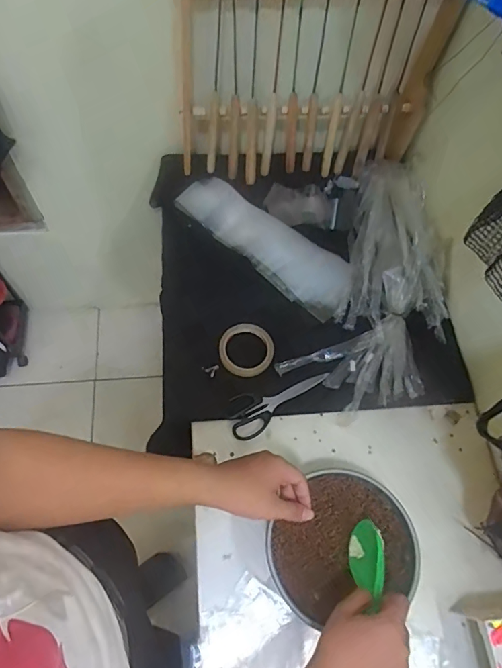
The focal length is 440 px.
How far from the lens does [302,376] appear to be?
78.5cm

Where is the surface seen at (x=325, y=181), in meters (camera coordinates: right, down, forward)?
(0.159, -0.328, 0.963)

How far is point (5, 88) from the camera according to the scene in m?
0.842

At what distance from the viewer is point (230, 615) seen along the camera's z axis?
631 mm

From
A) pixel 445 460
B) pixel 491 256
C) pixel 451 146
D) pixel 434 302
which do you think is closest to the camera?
pixel 491 256

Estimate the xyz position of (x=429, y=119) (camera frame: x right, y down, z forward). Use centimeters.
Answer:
(35.8, -43.2, 91.0)

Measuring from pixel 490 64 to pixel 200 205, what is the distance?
0.598 meters

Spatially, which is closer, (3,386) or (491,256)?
(491,256)

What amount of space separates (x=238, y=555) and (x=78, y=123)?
94.0 centimetres

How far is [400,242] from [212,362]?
0.417 metres

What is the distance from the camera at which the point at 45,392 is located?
4.695ft

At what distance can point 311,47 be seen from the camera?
2.598ft

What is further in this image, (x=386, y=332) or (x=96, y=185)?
(x=96, y=185)

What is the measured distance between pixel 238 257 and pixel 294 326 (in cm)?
17.2

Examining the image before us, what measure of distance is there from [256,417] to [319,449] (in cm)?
11.8

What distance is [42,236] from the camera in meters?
1.265

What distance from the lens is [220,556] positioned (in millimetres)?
664

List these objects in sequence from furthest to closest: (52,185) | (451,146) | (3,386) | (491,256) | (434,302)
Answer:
(3,386), (52,185), (451,146), (434,302), (491,256)

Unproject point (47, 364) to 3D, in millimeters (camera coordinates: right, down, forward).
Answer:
(-681, 104, 1460)

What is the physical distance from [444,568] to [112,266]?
1.191 metres

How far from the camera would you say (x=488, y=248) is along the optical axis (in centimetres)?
34.4

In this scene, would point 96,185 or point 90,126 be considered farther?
point 96,185

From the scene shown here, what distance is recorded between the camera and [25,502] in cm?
40.4
